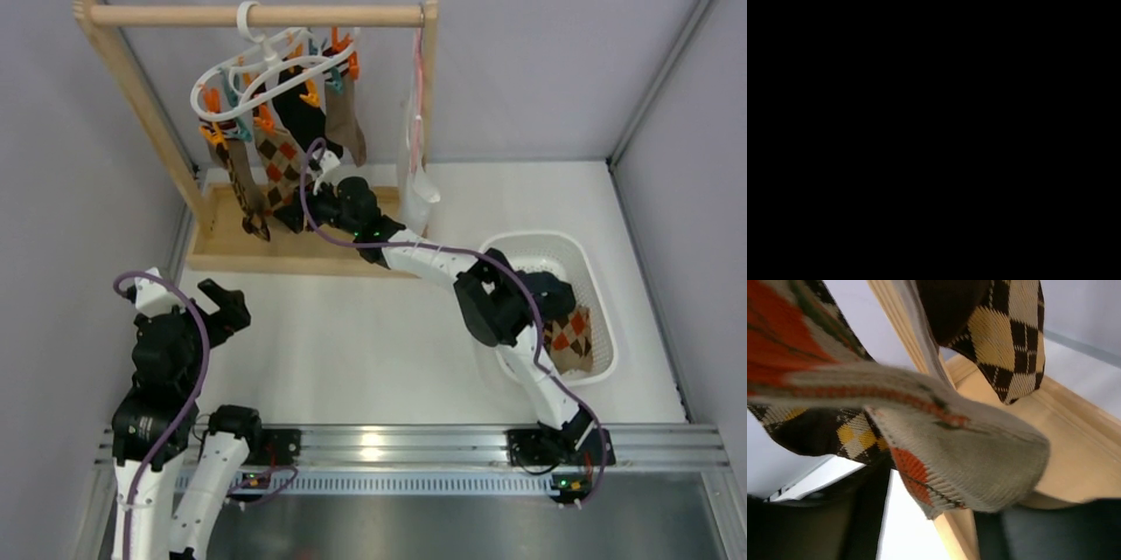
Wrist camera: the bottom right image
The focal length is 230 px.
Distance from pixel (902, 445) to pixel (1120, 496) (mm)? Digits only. 285
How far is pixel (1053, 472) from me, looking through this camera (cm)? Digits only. 28.8
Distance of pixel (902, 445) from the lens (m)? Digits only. 0.077
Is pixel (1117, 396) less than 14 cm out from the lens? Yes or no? No.
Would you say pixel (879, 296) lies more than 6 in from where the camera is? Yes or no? Yes.
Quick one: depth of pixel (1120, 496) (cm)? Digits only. 24.8
